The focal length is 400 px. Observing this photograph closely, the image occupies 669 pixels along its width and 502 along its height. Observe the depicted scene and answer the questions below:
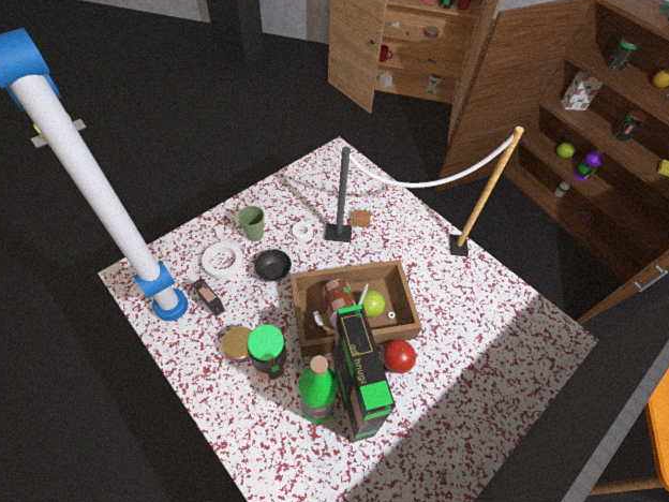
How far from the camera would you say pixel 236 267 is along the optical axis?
1121 millimetres

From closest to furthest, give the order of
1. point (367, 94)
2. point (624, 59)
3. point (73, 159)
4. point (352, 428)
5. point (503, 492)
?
point (73, 159), point (503, 492), point (352, 428), point (624, 59), point (367, 94)

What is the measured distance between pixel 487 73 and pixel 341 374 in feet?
4.529

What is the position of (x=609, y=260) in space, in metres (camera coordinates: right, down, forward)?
(1.342, 0.045, 1.978)

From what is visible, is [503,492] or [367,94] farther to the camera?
[367,94]

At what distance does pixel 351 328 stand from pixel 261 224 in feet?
1.654

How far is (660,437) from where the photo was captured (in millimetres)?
1106

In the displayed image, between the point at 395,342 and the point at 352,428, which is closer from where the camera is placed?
the point at 352,428

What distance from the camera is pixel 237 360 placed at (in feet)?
3.216

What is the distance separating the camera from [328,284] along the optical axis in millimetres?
1025

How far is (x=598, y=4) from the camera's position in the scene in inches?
62.11

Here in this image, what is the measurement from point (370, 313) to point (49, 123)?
0.761m

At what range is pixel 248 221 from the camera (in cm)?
119.5

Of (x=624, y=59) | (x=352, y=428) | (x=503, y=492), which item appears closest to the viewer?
(x=503, y=492)

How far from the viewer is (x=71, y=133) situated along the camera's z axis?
2.188 feet

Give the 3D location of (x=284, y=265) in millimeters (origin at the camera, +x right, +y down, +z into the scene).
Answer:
(-142, 41, 1149)

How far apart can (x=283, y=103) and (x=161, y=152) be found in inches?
31.97

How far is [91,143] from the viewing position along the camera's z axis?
228.7cm

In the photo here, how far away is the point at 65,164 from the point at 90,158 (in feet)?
0.129

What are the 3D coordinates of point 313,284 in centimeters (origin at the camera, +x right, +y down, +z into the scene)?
(-5.7, 9.2, 110.0)

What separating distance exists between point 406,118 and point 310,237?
1.635m

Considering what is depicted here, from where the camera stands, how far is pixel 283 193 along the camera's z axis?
131.3 centimetres

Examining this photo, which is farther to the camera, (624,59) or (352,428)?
(624,59)
